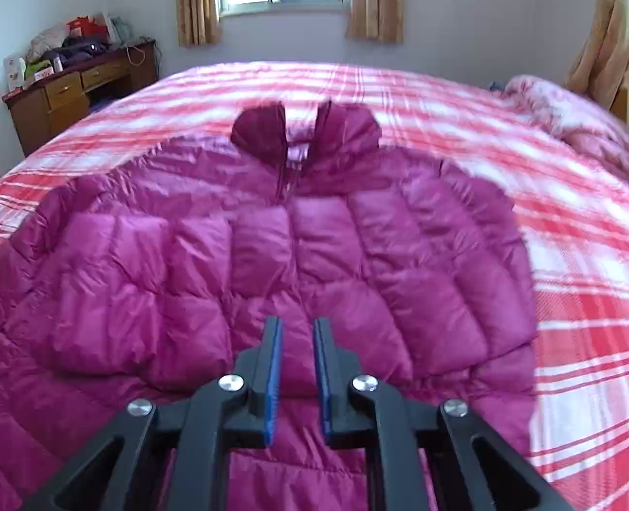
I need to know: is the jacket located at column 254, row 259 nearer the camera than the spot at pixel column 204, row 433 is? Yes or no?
no
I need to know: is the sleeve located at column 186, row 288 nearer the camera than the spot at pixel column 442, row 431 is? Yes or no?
no
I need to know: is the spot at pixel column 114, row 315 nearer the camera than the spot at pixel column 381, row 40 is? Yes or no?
yes
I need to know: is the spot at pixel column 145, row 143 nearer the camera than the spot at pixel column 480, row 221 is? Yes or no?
no
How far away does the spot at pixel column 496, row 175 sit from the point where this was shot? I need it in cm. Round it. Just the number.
36
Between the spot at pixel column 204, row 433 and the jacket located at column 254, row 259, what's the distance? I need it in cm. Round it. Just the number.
14
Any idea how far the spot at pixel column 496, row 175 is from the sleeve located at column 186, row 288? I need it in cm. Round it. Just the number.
41
